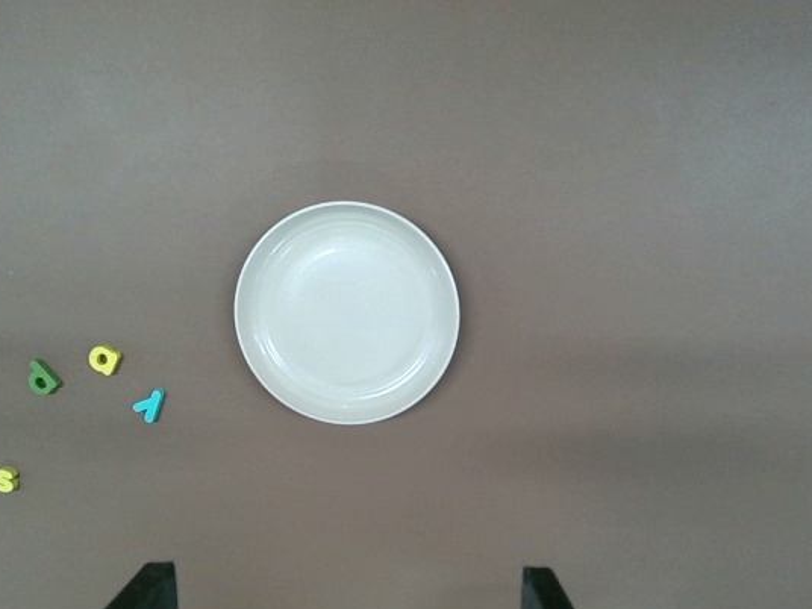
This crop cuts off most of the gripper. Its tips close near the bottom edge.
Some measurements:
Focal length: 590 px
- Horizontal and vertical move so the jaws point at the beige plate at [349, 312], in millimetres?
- Roughly 26 millimetres to the left and 64 millimetres up.
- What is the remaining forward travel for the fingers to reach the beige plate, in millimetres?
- Roughly 384 millimetres.
